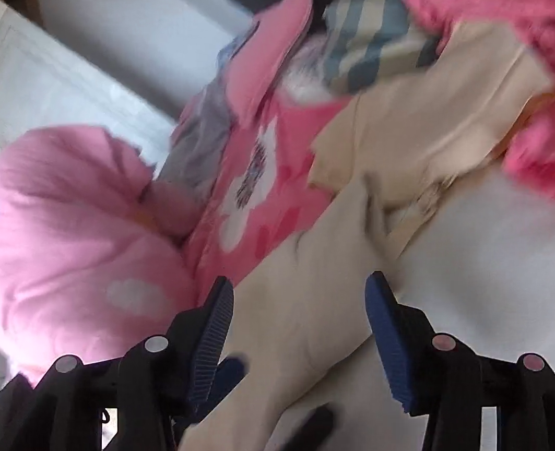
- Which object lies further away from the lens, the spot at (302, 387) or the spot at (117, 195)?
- The spot at (117, 195)
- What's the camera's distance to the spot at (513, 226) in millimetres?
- ~140 millimetres
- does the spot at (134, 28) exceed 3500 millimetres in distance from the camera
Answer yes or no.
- No
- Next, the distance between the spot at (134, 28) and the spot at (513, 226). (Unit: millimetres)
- ~2376 millimetres
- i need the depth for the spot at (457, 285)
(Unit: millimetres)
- ~157 millimetres
